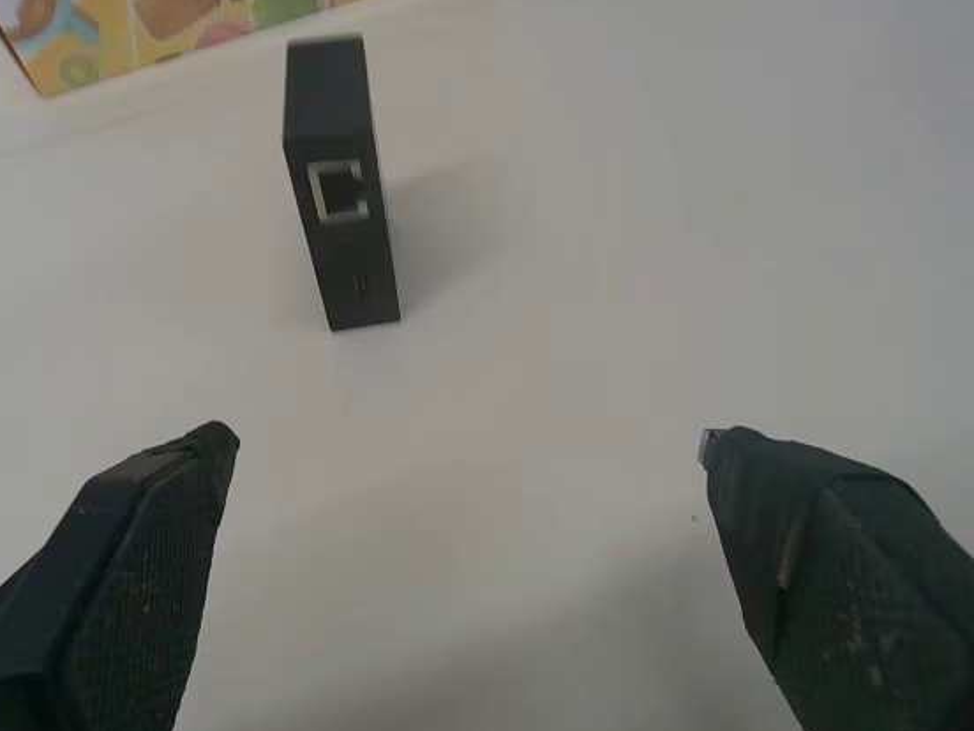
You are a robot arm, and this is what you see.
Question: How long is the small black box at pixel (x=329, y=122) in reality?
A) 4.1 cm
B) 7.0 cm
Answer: B

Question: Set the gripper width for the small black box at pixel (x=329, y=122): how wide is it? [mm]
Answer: 19 mm

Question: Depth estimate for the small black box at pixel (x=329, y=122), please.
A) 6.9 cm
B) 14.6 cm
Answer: B

